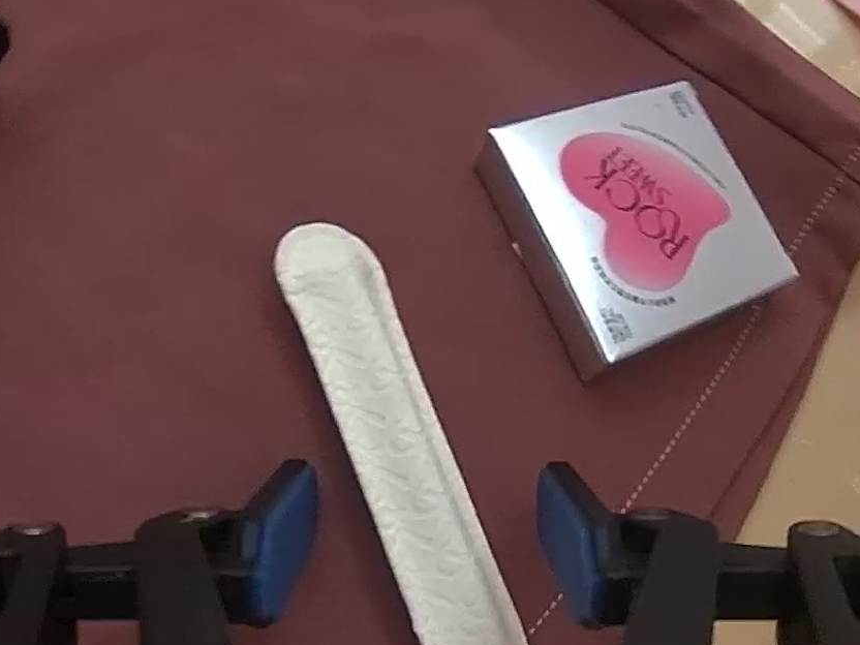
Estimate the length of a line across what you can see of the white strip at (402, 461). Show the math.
Real size ≈ 2.0 cm
Edges: (359, 479), (448, 443)
Apparent size = √((448 - 359)² + (479 - 443)²) = 96 px
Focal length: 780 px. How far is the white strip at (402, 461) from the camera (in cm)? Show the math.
Depth = focal length · real size / apparent size = 780 · 2.0 / 96 = 16.2 cm
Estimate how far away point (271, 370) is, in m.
0.17
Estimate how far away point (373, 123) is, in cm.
20.2
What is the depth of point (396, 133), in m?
0.20
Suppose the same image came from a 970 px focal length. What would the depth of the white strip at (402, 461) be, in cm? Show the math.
Depth = focal length · real size / apparent size = 970 · 2.0 / 96 = 20.2 cm
